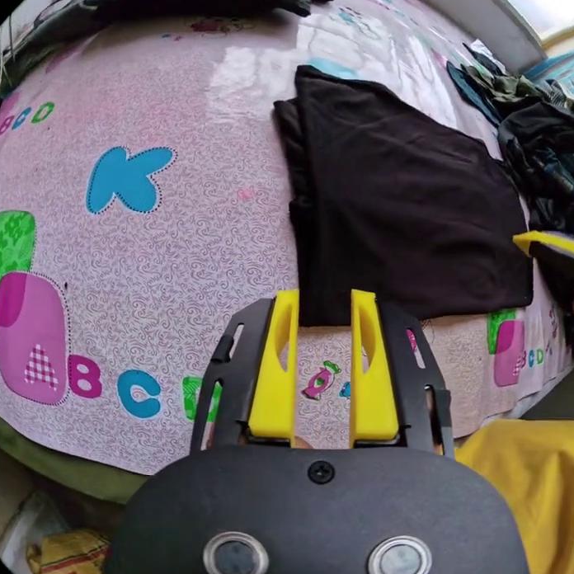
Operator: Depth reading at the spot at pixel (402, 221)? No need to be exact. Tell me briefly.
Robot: Estimated at 283 millimetres.
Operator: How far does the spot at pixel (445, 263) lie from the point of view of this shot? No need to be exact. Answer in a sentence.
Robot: The camera is 297 millimetres from the spot at pixel (445, 263).
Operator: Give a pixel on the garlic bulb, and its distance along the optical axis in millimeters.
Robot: No garlic bulb in view, so I can't say.
